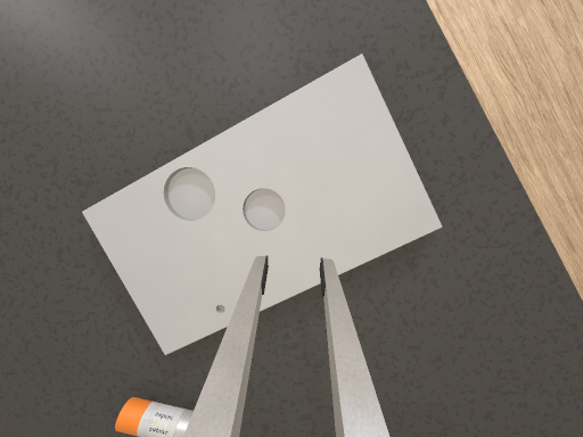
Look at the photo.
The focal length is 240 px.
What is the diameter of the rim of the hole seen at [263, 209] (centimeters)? 2.8 centimeters
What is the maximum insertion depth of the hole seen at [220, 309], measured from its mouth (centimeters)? 0.5 centimeters
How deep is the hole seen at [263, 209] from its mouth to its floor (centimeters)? 0.6 centimeters
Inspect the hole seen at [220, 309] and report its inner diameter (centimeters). 0.6 centimeters
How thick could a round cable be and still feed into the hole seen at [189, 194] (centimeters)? 3.5 centimeters
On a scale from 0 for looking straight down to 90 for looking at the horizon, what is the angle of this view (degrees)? 7°
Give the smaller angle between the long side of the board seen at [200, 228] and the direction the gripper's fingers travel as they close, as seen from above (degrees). 29°
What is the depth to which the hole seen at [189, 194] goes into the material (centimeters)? 0.5 centimeters
